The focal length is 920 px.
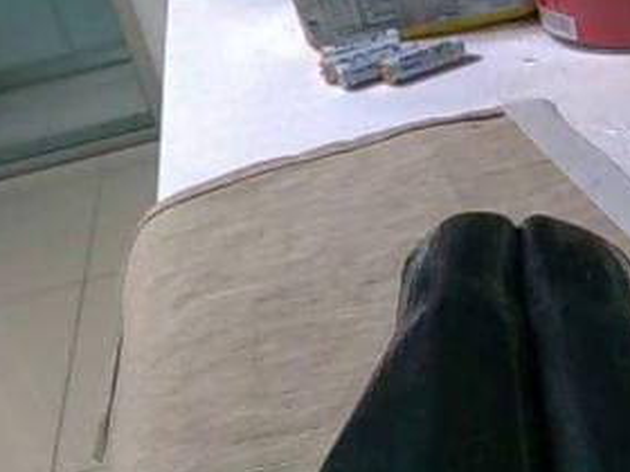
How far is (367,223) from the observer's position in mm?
361

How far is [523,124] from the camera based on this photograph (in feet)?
1.345

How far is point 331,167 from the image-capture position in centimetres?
40.9

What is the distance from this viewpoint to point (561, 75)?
0.452 m

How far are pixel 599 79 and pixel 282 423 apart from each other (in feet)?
0.853

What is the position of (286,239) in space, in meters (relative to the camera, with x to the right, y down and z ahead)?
(-0.010, 0.001, 0.364)

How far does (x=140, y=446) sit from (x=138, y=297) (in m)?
0.088

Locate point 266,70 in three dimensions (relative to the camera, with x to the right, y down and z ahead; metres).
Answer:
(-0.028, -0.098, 0.537)

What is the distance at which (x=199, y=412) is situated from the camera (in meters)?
0.288

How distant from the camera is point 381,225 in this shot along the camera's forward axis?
1.172ft

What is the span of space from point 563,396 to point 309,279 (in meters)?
0.271

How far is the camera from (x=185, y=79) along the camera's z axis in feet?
1.797

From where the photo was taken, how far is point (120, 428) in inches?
11.87

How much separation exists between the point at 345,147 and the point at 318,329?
0.439 feet

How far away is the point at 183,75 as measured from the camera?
55.6 centimetres

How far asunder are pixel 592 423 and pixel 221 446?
0.718 ft

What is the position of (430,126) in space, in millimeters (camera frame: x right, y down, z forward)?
(55, -52, 424)
